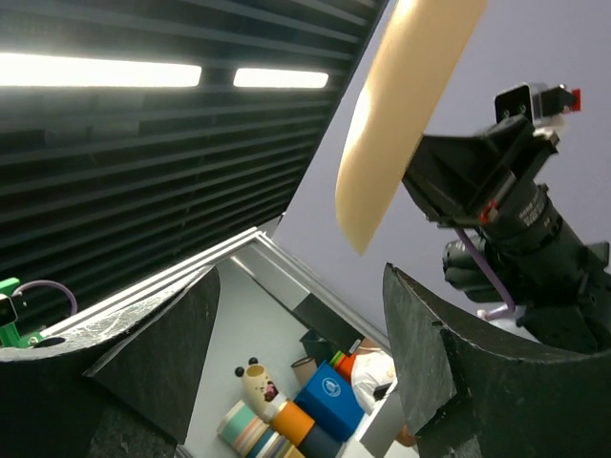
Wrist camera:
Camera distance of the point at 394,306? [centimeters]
The camera is 12.3 centimeters from the point at 394,306.

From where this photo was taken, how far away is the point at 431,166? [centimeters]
I'd say 28.5 centimeters.

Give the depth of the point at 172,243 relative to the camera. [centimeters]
I'd estimate 268.8 centimeters.

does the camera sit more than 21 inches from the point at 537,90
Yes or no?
No

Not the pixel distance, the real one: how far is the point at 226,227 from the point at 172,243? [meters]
They're about 0.562 meters apart.

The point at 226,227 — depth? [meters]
It's roughly 3.159 meters from the lens.

